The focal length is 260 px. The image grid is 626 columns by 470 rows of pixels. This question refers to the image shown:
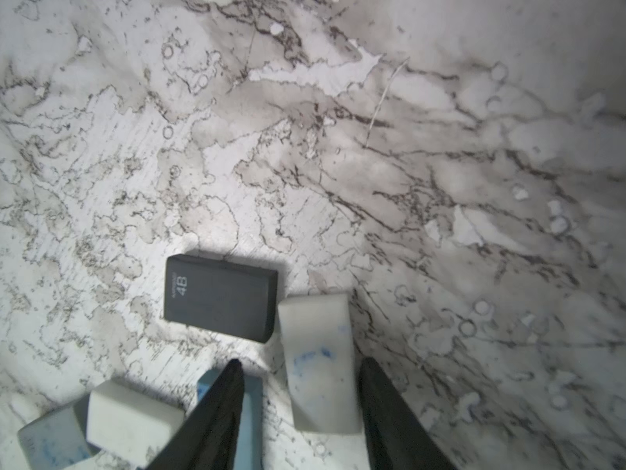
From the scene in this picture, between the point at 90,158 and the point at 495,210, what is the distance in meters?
0.17

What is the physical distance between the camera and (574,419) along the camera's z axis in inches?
3.52

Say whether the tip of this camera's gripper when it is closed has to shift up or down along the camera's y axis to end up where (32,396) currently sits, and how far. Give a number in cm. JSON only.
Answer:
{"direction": "down", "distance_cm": 3.6}

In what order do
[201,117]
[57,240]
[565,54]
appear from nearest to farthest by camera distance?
[565,54] → [201,117] → [57,240]

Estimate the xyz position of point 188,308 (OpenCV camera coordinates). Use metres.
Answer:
(-0.050, 0.027, 0.105)

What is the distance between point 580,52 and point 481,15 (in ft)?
0.10

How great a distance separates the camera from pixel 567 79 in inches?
3.23

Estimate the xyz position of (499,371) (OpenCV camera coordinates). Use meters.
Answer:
(0.063, 0.043, 0.093)

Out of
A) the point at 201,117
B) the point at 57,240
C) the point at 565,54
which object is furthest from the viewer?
the point at 57,240

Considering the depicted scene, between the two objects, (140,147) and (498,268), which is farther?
(140,147)

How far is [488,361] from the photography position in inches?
3.67

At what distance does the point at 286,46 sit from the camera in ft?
0.32

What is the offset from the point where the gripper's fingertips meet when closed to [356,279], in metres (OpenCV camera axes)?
(0.019, -0.033, 0.004)

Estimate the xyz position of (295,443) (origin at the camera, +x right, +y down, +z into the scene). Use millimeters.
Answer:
(-8, 81, 112)

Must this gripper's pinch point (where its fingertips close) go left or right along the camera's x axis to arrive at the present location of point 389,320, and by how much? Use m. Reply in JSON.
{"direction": "right", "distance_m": 0.031}

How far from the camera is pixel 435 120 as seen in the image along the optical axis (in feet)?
0.29

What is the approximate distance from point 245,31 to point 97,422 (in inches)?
6.83

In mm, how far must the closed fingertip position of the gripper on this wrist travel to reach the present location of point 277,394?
24

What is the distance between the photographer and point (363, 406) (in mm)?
93

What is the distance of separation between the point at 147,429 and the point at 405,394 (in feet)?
0.36

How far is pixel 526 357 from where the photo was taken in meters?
0.09

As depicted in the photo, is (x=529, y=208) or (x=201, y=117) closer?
(x=529, y=208)

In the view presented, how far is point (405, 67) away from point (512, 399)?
0.364 ft

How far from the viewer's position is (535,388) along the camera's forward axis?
0.09m

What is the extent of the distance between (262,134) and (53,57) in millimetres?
120

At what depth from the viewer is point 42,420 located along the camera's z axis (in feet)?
0.42

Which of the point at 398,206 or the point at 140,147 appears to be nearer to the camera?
the point at 398,206
